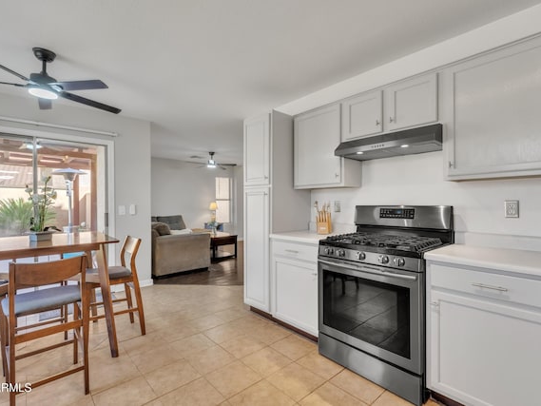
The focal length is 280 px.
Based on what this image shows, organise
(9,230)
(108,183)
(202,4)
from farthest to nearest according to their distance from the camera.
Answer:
(108,183), (9,230), (202,4)

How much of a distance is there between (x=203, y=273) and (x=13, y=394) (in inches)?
130

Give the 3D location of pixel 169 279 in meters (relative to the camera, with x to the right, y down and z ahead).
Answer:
(-1.64, 1.24, 4.50)

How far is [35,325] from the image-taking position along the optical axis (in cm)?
201

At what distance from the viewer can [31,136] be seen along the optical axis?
330 centimetres

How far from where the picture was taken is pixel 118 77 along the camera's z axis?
2.74 metres

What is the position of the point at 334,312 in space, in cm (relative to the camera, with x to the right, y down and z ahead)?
(50, 86, 218)

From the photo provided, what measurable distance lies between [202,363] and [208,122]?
3.29 meters

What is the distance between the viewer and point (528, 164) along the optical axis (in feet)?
5.42

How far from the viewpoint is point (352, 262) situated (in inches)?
79.8

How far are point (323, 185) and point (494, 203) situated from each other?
132 centimetres

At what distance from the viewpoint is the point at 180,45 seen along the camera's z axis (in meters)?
2.19

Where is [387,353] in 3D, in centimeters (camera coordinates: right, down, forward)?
(77, 99, 183)

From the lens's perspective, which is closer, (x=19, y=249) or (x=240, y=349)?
(x=19, y=249)

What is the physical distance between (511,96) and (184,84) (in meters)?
2.72

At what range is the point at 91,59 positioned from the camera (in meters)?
2.37

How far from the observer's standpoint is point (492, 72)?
1.77 meters

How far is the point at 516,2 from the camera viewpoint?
5.72ft

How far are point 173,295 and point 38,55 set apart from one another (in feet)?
9.49

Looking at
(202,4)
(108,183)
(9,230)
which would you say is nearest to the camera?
(202,4)

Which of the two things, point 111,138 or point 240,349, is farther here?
point 111,138

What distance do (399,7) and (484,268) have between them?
1.65m
